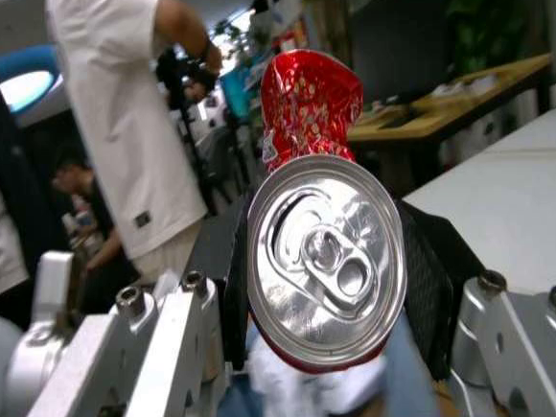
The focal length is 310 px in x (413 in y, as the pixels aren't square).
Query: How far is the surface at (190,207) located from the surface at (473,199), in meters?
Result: Approx. 0.807m.
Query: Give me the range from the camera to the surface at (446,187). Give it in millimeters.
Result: Approx. 623mm.
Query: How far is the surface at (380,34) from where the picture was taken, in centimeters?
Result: Approx. 142.6cm.
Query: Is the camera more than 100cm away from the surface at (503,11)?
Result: Yes.
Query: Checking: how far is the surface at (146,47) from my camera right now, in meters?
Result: Approx. 0.876m.
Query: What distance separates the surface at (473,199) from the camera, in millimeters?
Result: Approx. 543mm.
